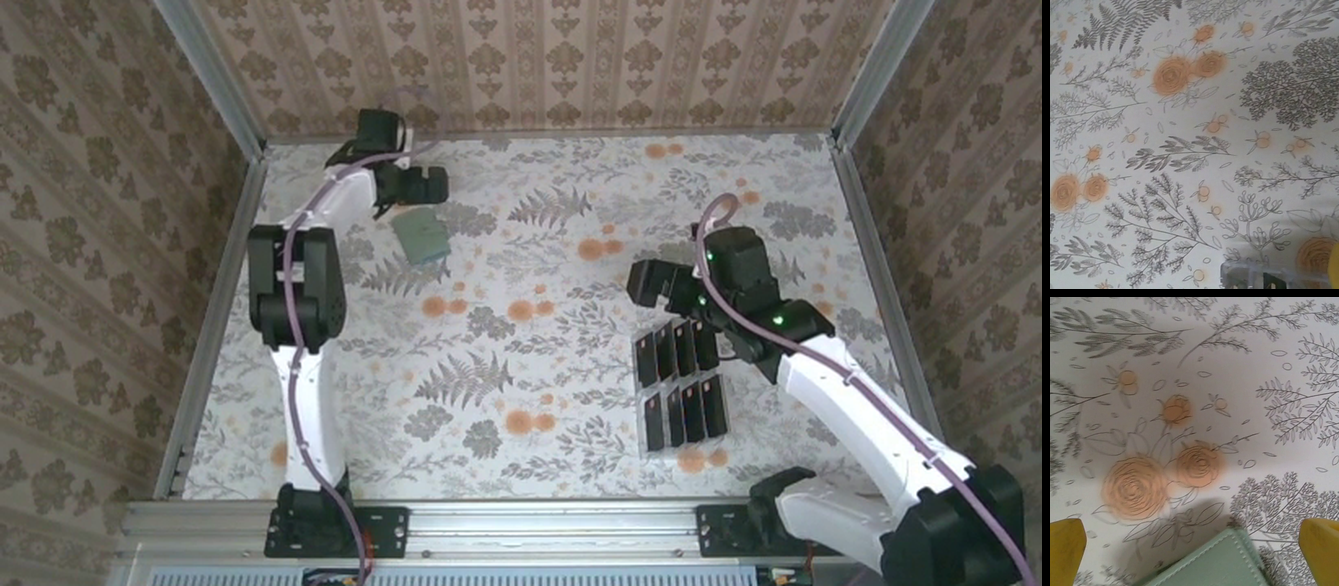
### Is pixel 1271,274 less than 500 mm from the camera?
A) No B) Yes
B) Yes

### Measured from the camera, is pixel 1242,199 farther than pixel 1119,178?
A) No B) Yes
A) No

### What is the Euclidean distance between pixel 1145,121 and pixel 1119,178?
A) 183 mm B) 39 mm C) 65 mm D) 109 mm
C) 65 mm

